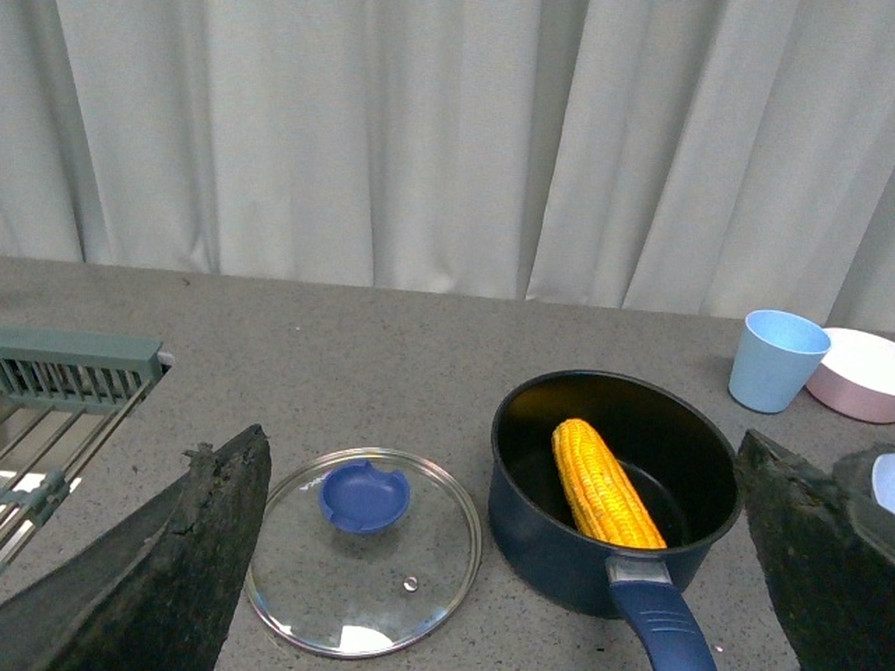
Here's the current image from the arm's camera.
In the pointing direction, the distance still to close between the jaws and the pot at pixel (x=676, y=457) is 25.3 cm.
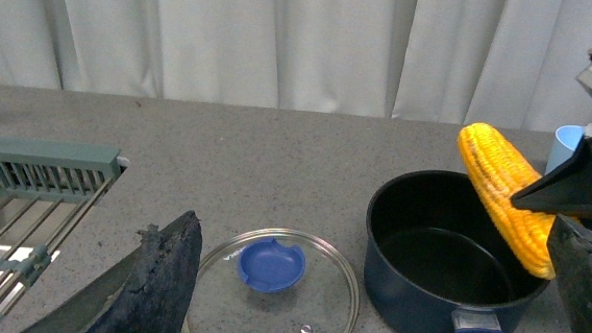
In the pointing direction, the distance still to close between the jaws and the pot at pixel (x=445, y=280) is 22.5 cm.
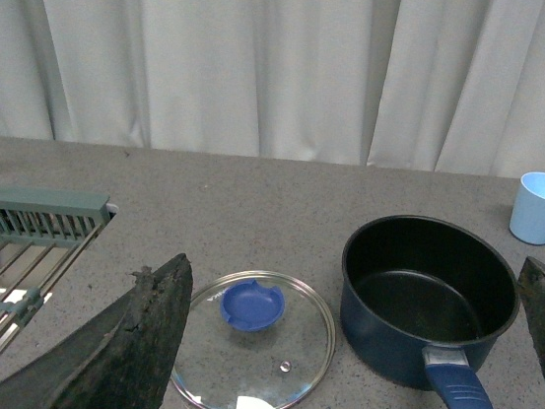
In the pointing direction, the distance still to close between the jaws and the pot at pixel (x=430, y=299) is 25.2 cm.
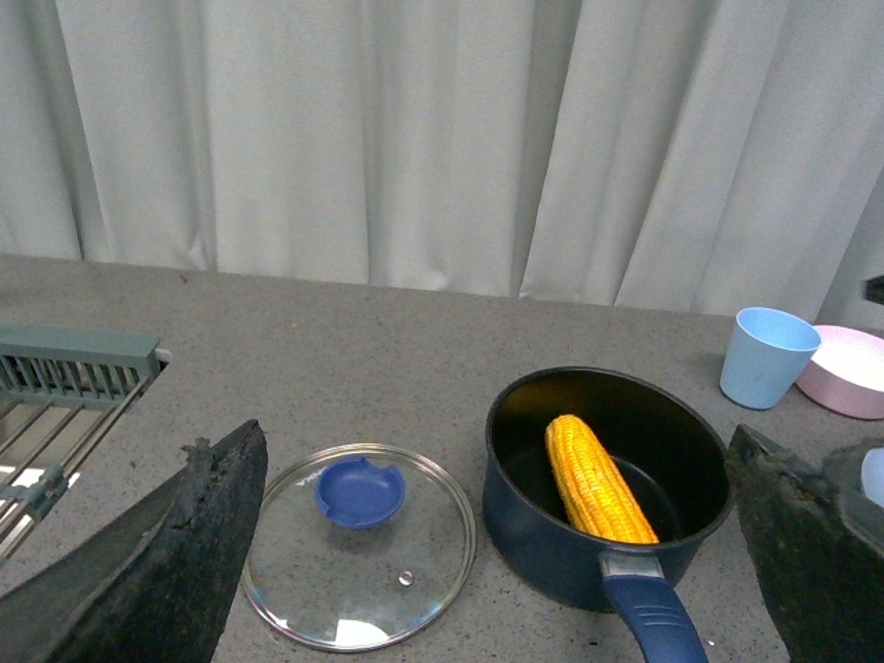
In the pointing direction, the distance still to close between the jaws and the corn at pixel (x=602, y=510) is 17.9 cm.
